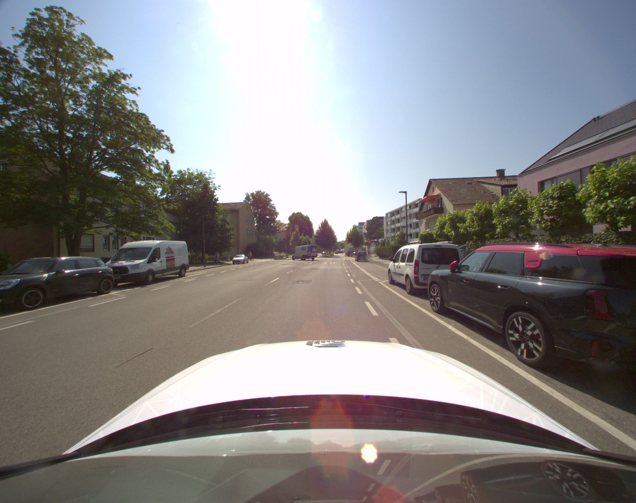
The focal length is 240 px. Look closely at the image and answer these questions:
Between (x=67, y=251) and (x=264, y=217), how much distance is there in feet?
184

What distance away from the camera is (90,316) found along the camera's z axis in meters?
6.02

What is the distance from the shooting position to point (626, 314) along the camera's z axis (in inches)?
95.3

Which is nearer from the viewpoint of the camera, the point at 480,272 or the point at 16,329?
the point at 480,272

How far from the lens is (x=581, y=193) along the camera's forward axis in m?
7.15

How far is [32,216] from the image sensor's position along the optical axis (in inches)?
521

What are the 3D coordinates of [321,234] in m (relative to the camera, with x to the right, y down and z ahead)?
(-0.24, -3.87, 61.45)

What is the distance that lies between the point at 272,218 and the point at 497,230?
66679 millimetres

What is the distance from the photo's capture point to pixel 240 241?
2450 inches

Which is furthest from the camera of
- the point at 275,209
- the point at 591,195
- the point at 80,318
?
the point at 275,209

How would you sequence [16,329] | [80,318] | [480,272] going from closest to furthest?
[480,272]
[16,329]
[80,318]

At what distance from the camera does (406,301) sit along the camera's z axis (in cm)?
706

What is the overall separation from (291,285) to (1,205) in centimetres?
2090

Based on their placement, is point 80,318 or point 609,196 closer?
point 80,318

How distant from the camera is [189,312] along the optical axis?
624cm

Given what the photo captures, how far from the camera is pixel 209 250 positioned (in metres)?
34.8

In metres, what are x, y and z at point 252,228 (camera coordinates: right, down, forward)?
(-20.82, -6.33, 70.39)

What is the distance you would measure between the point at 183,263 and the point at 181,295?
29.1ft

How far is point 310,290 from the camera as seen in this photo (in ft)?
30.6

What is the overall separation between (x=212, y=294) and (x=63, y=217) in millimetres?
12737

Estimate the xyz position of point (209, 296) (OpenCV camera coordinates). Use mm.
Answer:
(-4039, 1626, 8489)

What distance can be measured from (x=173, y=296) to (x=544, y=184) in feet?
74.6

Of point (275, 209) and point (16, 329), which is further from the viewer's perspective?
point (275, 209)
